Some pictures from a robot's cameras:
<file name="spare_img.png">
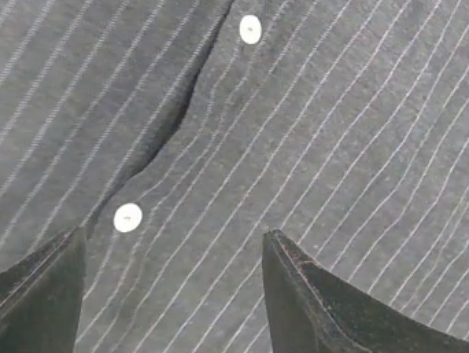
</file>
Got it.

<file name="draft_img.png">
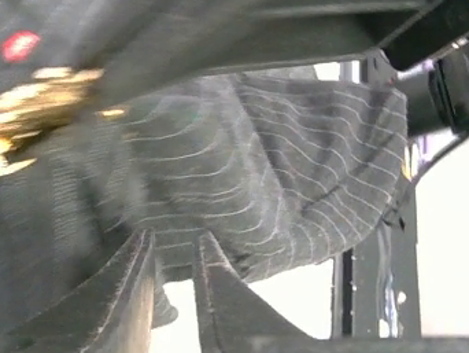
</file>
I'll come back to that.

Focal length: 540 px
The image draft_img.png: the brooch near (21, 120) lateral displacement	Left 0.032 m
